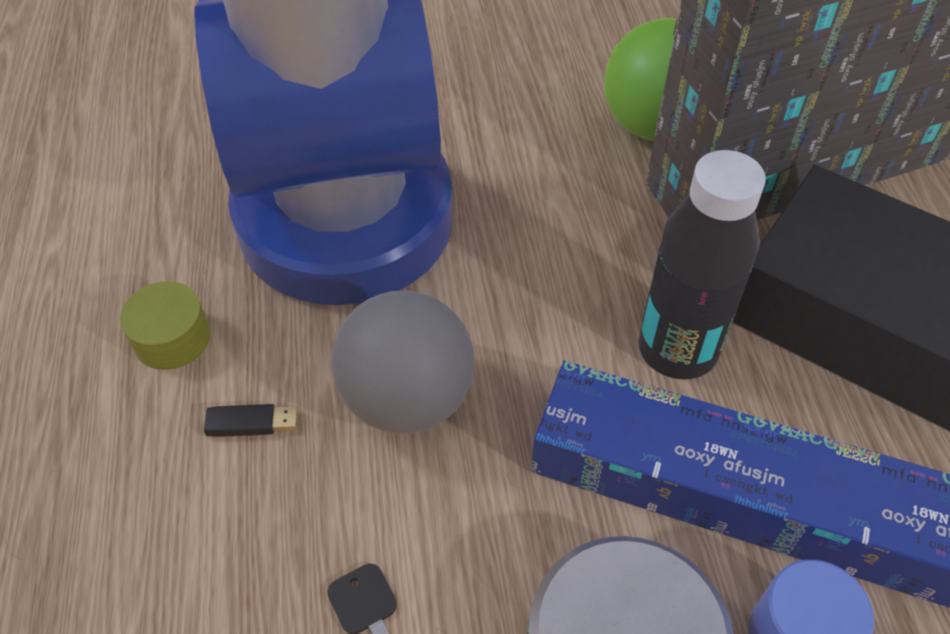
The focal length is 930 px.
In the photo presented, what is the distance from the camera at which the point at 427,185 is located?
0.532 meters

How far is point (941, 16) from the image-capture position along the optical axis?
47.6 centimetres

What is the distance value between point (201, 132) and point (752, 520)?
41.8 centimetres

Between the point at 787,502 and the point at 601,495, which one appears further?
the point at 601,495

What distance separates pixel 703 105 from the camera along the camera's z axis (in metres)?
0.483

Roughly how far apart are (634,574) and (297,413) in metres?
0.189

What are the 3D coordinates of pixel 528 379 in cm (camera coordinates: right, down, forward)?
(2.8, 3.3, 49.6)

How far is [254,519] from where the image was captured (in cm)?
45.0

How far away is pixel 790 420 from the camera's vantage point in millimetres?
480

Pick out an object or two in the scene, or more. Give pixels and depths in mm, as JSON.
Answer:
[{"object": "cylinder", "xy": [165, 325], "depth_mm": 489}, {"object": "bottle", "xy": [703, 266], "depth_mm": 421}]

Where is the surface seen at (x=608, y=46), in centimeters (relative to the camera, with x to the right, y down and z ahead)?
(9.5, -19.2, 66.0)

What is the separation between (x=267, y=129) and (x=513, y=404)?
0.185 m

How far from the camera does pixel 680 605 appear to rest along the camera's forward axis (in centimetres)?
38.8

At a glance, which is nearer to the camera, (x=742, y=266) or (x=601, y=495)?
(x=742, y=266)

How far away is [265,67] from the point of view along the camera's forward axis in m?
0.427

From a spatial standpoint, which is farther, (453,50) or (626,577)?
(453,50)

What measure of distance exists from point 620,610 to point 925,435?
0.200 metres

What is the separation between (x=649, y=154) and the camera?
595 millimetres
